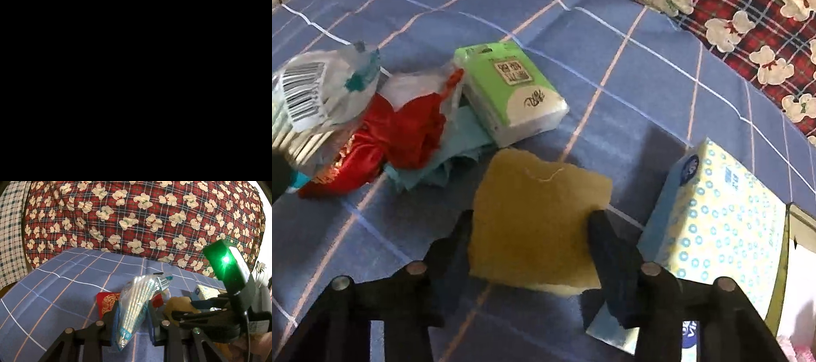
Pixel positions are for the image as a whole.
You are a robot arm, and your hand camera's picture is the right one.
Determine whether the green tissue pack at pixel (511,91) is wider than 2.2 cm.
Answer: yes
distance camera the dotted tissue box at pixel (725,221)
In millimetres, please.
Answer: 109 mm
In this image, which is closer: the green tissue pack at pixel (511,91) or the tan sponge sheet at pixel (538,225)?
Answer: the tan sponge sheet
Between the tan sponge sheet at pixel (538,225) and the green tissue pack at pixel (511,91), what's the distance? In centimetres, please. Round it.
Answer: 8 cm
